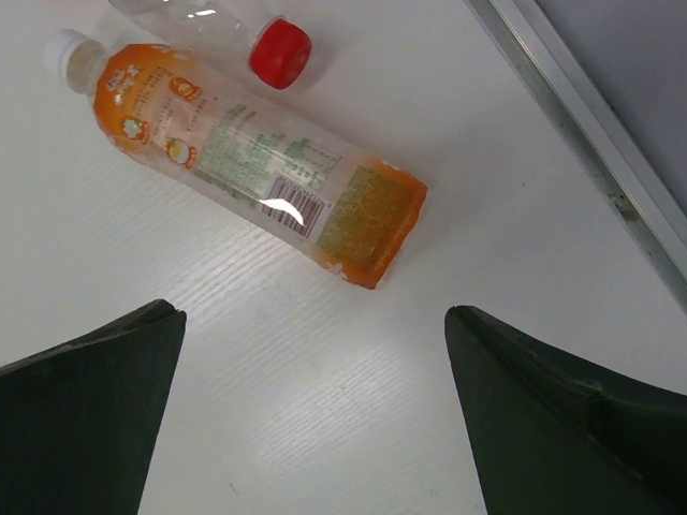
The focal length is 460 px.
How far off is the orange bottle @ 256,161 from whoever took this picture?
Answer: Approximately 0.224 meters.
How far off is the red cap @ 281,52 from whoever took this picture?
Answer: Approximately 0.234 meters.
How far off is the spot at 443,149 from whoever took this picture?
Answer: Approximately 0.275 meters.
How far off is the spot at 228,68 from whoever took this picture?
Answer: Approximately 0.275 meters.
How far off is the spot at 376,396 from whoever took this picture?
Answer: Approximately 0.300 meters.
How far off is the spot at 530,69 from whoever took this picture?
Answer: Approximately 0.268 meters.
